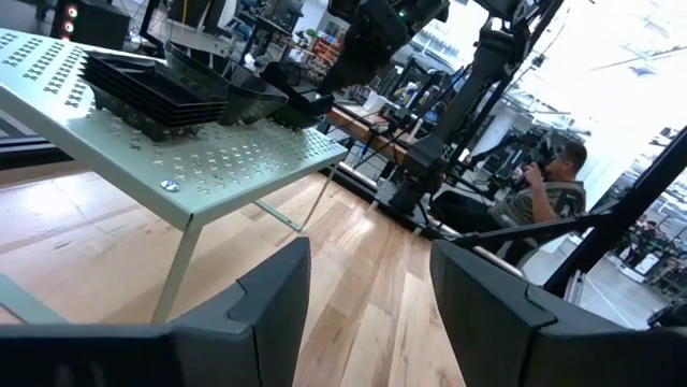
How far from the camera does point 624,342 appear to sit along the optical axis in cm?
4.3

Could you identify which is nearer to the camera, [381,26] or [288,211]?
[381,26]

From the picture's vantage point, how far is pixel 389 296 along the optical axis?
452 mm

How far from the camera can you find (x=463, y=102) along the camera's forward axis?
67.7cm

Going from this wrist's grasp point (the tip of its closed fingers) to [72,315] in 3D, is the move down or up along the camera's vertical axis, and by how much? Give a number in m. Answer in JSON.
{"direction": "down", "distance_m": 0.062}

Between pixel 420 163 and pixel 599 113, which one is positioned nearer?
pixel 420 163

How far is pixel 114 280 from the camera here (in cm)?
27.5

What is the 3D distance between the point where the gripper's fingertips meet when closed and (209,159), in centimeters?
17.2

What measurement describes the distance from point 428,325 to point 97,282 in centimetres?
35.6

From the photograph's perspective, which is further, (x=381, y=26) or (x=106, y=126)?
(x=381, y=26)

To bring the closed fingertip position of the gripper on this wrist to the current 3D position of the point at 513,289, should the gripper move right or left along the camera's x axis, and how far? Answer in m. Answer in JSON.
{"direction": "right", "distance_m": 0.025}

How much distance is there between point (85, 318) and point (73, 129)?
0.440 ft

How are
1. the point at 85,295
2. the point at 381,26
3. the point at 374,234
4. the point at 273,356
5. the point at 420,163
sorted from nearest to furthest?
the point at 273,356
the point at 85,295
the point at 381,26
the point at 374,234
the point at 420,163

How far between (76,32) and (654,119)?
5259mm

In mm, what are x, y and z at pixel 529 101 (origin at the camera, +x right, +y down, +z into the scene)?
(1938, -999, 3639)

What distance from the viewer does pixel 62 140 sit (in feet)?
0.609

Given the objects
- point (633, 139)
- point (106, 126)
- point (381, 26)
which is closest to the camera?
point (106, 126)

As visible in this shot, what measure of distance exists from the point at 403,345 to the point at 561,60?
405.8cm

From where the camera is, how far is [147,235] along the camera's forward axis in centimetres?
33.8

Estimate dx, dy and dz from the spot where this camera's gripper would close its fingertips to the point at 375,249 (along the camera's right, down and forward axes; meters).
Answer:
(0.036, 0.065, 0.443)

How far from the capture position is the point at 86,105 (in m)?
0.216

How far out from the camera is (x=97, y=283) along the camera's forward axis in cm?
26.4

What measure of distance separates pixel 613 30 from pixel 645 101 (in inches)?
29.67

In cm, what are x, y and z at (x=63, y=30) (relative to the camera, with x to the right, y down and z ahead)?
(-225.1, -132.3, 274.7)

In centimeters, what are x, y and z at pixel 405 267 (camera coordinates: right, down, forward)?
(9.4, 11.2, 55.1)

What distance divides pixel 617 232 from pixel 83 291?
35.03 inches

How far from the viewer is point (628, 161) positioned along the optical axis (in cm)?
349.6
